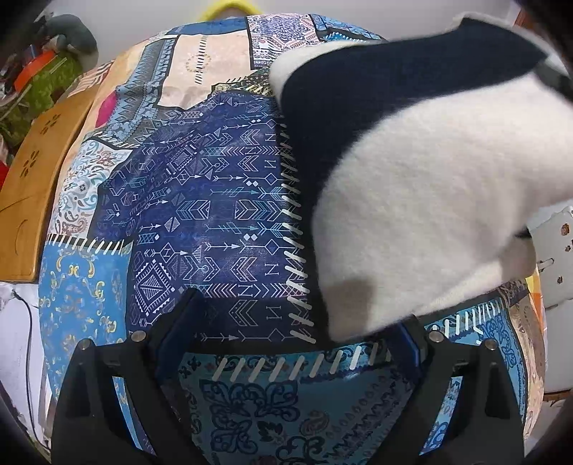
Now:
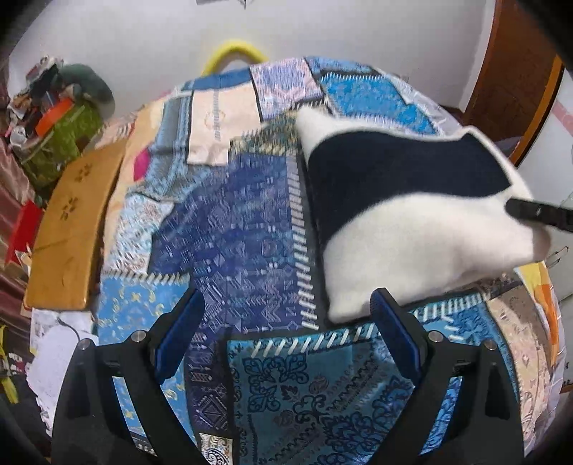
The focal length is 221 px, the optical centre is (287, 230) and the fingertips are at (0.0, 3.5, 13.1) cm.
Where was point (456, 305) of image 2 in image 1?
[484, 312]
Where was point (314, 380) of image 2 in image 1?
[308, 417]
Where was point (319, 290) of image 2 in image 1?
[317, 281]
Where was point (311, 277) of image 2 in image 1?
[306, 260]
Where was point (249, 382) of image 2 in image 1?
[211, 411]
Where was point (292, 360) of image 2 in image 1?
[276, 391]
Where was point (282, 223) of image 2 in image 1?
[268, 176]
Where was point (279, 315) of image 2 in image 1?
[256, 317]
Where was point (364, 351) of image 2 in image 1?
[382, 380]
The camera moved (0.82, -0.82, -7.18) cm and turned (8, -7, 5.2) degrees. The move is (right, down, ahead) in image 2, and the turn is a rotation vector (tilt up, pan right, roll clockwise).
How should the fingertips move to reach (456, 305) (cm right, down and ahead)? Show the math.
Match in image 1: (484, 312)
Lens distortion: too large to triangulate
Depth by eye: about 14.9 cm
Right of the camera: about 15.5 cm
Down from the camera: about 6.8 cm
Offset = (right, down, depth) - fingertips = (15.5, 6.8, 14.9) - (0.0, 3.5, 13.1) = (15.5, 3.3, 1.8) cm
Would the fingertips close on that exact spot? no
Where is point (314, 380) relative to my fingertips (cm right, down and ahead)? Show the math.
Match in image 1: (308, 417)
Lens distortion: too large to triangulate
Depth by eye: about 13.7 cm
Right of the camera: about 2.1 cm
Down from the camera: about 11.2 cm
Offset = (right, down, depth) - fingertips = (2.1, 11.2, 13.7) - (0.0, 3.5, 13.1) = (2.1, 7.7, 0.6) cm
Would the fingertips close on that exact spot? no
